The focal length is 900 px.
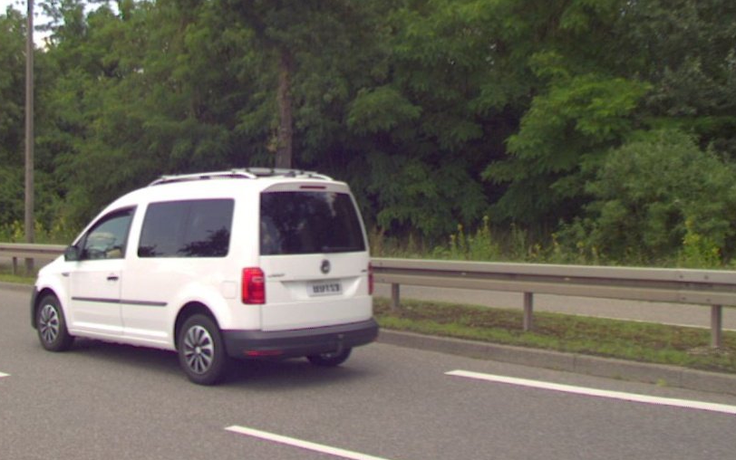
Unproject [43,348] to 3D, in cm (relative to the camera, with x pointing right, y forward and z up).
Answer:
(-381, 1024, -136)

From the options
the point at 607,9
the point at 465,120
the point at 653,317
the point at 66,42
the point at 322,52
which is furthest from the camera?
the point at 66,42

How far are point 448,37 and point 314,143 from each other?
153 inches

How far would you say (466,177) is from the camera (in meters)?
22.8

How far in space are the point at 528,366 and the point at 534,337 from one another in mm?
857

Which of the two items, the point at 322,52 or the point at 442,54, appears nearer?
the point at 322,52

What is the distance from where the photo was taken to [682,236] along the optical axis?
16.7 m

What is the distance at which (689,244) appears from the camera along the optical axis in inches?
684

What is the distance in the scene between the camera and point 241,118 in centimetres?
2258

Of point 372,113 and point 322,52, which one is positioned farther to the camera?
point 372,113

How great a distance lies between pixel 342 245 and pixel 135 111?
1842 centimetres

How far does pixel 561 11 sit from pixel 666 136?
4586 mm

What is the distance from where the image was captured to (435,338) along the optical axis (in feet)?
23.9

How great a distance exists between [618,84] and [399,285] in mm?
14271

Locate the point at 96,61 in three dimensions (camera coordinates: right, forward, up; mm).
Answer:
(-10809, 34742, 6581)

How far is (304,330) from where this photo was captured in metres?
7.07

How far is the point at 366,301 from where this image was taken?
685cm

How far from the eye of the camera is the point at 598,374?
8.75 metres

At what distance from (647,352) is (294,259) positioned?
3707 mm

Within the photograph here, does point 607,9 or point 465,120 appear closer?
point 607,9

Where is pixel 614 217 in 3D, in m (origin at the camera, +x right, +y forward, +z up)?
(4.27, 17.10, 0.23)

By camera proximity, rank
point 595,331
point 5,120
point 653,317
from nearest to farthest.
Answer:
point 595,331 < point 653,317 < point 5,120

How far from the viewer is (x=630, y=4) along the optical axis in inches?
781
